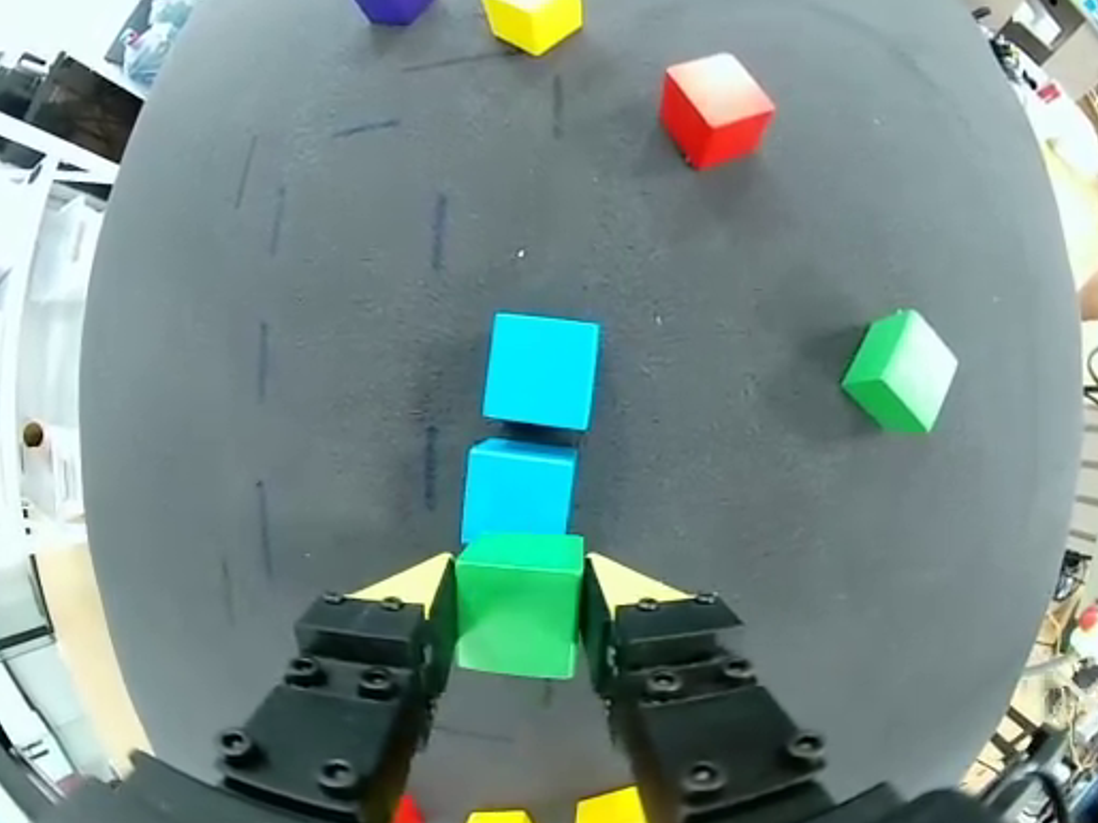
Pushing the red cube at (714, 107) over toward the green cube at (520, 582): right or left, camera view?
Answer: left
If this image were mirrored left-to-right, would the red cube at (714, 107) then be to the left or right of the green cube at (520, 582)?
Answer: left
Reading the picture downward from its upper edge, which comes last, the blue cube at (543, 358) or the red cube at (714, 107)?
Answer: the blue cube
